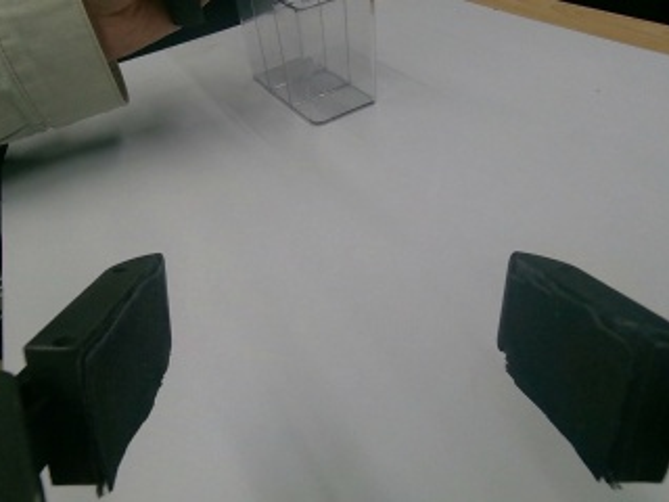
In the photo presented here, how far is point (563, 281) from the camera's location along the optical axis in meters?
0.083

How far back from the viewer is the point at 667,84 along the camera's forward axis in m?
0.347

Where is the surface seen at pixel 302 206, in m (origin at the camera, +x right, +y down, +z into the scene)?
(-0.021, -0.028, 0.285)

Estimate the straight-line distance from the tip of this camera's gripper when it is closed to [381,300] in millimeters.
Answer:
119

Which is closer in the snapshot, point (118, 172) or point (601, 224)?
point (601, 224)

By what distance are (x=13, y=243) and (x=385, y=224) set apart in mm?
242

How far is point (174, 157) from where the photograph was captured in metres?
0.340

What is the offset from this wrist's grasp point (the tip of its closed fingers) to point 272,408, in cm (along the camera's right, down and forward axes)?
(-2.5, 6.0, 7.8)

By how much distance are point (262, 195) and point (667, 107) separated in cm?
27.9

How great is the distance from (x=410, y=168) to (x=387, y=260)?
8.5cm

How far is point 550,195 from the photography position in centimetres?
27.3

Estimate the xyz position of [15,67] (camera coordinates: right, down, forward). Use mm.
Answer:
(-219, -126, 292)

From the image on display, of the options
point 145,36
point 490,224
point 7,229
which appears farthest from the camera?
point 145,36

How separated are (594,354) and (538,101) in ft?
1.052

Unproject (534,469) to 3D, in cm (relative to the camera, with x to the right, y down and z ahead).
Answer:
(7.1, 7.8, 16.9)

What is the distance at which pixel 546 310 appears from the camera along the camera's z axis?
8.5 centimetres

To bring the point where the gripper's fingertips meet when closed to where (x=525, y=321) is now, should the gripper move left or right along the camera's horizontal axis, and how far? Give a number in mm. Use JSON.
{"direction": "right", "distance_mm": 38}

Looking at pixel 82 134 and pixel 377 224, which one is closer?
pixel 377 224

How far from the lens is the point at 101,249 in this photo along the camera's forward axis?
0.890ft

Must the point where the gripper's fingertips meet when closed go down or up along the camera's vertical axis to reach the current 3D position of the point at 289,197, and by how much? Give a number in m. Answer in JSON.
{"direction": "up", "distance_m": 0.041}

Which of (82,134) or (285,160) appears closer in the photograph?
(285,160)

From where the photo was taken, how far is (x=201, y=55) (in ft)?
1.585

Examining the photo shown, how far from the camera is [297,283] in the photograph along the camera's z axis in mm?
240

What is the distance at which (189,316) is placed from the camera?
0.229m

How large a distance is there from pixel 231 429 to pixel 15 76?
28.5 centimetres

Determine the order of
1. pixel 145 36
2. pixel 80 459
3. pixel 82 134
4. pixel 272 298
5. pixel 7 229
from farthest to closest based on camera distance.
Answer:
pixel 82 134, pixel 145 36, pixel 7 229, pixel 272 298, pixel 80 459

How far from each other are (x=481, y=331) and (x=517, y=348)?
0.403ft
